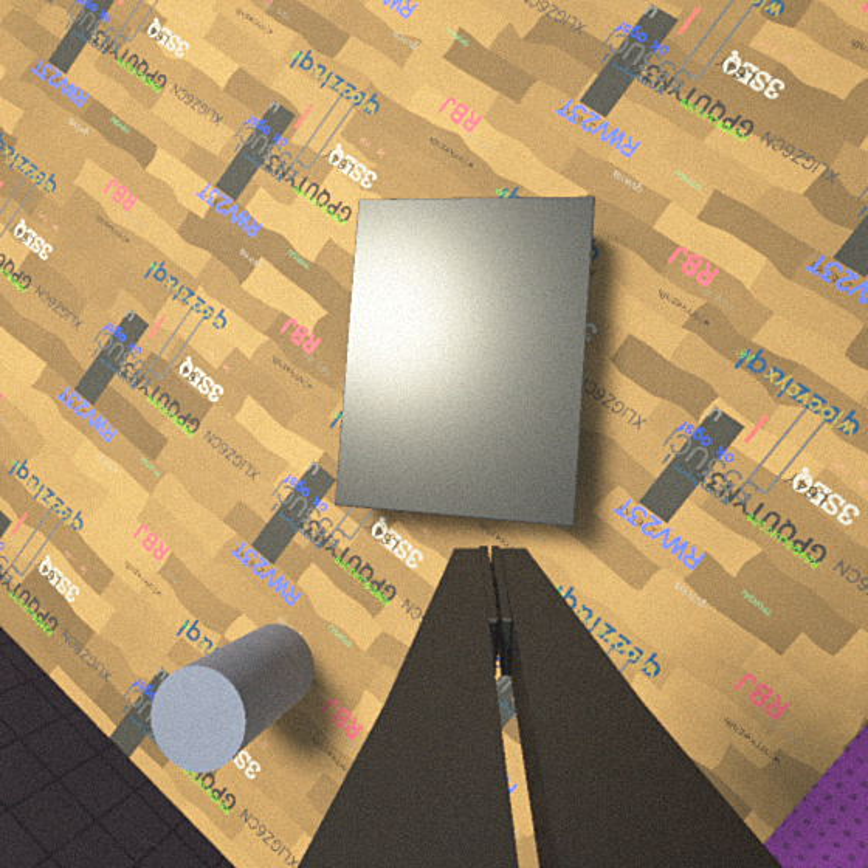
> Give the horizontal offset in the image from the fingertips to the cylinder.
Left by 10.6 centimetres.
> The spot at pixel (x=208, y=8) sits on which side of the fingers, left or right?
Left.
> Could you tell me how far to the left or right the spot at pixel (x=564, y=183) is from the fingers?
Right by 6.2 centimetres.
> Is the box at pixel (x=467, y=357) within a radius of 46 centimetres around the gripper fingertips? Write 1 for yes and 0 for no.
1
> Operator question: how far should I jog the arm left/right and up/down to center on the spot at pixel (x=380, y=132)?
Left by 4.5 centimetres; up by 10.7 centimetres.
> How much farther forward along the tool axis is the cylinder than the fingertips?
12.3 centimetres.
